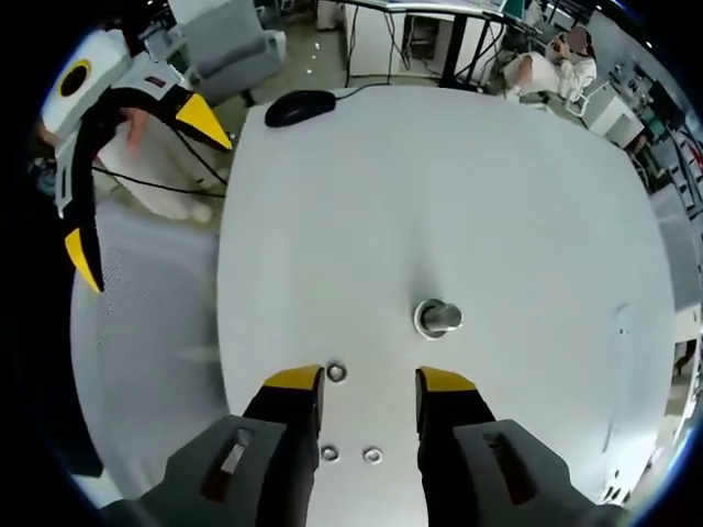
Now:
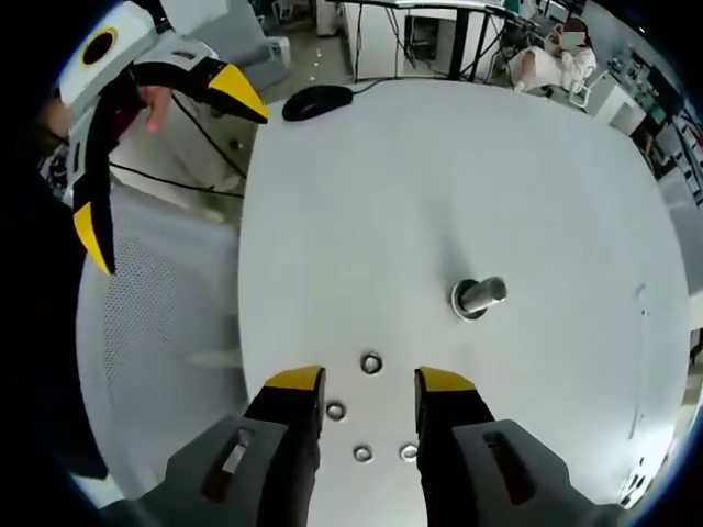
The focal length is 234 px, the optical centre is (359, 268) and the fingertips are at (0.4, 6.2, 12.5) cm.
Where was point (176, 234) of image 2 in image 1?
[157, 242]
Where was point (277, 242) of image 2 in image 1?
[252, 251]
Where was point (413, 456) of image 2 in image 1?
[377, 458]
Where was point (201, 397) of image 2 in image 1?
[187, 393]
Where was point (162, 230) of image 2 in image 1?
[145, 239]
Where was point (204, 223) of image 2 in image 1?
[184, 231]
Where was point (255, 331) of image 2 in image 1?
[232, 333]
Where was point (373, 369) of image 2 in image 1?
[338, 377]
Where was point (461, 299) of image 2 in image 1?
[424, 318]
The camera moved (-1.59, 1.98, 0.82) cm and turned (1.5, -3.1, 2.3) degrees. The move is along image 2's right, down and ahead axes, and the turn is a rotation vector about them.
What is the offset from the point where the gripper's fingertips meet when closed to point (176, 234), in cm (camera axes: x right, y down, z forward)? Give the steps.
In image 1: (157, 242)
Lens distortion: too large to triangulate
Estimated depth ≈ 17.8 cm
Right of the camera ≈ -18.2 cm
Down from the camera ≈ -3.4 cm
Offset = (right, down, depth) − fingertips = (-18.2, -3.4, 17.8) − (0.4, 6.2, 12.5) = (-18.6, -9.6, 5.3) cm
Is that point where the fingertips would close? no
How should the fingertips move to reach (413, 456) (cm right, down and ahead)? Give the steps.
In image 1: (377, 458)
Lens distortion: too large to triangulate
Estimated depth ≈ 16.0 cm
Right of the camera ≈ 5.0 cm
Down from the camera ≈ 17.3 cm
Offset = (right, down, depth) − fingertips = (5.0, 17.3, 16.0) − (0.4, 6.2, 12.5) = (4.6, 11.1, 3.5) cm
Is that point where the fingertips would close? no
